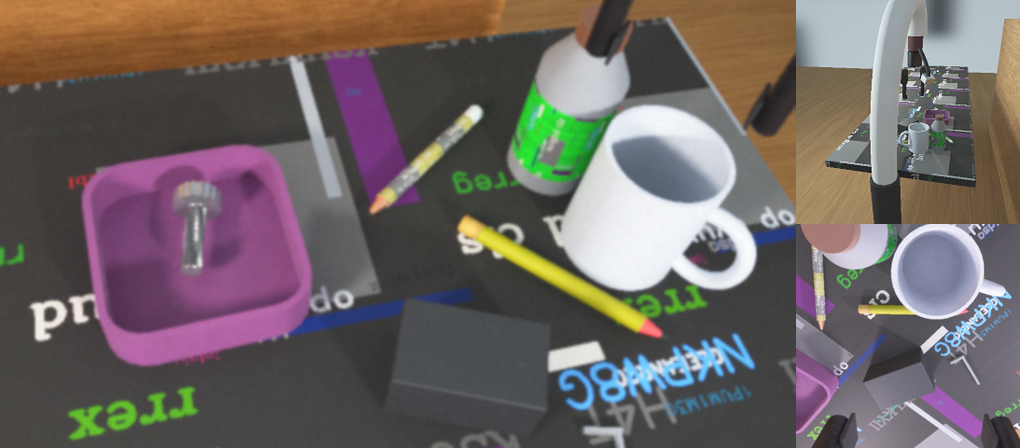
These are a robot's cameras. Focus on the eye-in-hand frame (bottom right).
Prompt: To get the tool pointing straight at the mug, which way do I go and by how much?
A. left by 2.3 centimeters, up by 6.3 centimeters B. right by 2.3 centimeters, down by 6.3 centimeters C. left by 2.3 centimeters, down by 6.3 centimeters D. right by 2.3 centimeters, up by 6.3 centimeters
Response: D.

Prompt: how much left or right till im lined up with the box
A. left by 2.8 centimeters B. right by 2.8 centimeters
Response: A.

Prompt: What depth would a depth sensor at the camera report for the box?
A. 13.6 centimeters B. 25.9 centimeters
Response: B.

Prompt: How far do I need to slide sideways to line up with the hex key?
A. left by 6.9 centimeters B. right by 6.9 centimeters
Response: B.

Prompt: Quick one: fingertip distance to the marker at (888, 309)?
A. 9.7 centimeters B. 32.1 centimeters C. 17.7 centimeters D. 58.4 centimeters
Response: C.

Prompt: Compute the distance from the fingertips to the pen at (819, 286).
A. 14.2 centimeters B. 9.4 centimeters C. 21.4 centimeters
Response: C.

Prompt: How far off are the gripper fingertips from the bottle?
A. 7.4 centimeters B. 11.3 centimeters
Response: B.

Prompt: In the direction the gripper is pointing, how far off is the hex key?
A. 18.4 centimeters B. 11.9 centimeters
Response: A.

